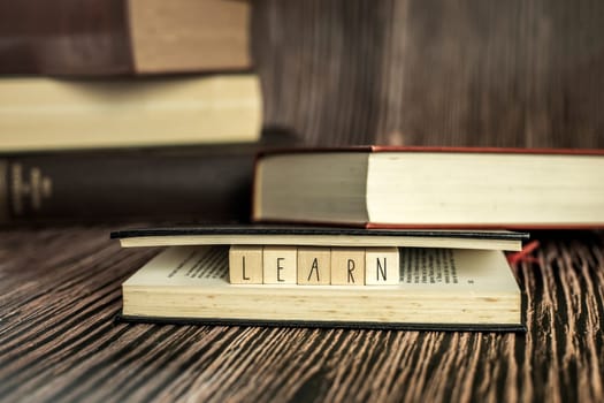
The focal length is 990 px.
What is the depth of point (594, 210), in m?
0.409
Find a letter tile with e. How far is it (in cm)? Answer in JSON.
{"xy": [280, 265], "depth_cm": 35.0}
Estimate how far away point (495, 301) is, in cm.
34.0
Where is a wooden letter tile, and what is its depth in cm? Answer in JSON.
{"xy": [348, 266], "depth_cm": 34.9}
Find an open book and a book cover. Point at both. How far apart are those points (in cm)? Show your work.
Open book: at (329, 305), depth ≈ 34.5 cm
Book cover: at (318, 235), depth ≈ 34.5 cm
Offset in the image plane ≈ 2.5 cm
Depth offset = 34.5 − 34.5 = 0.0 cm
Straight-line distance = √(offset in the image plane² + depth offset²) = √(2.5² + 0.0²) = 2.5 cm
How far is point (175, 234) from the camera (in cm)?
35.3
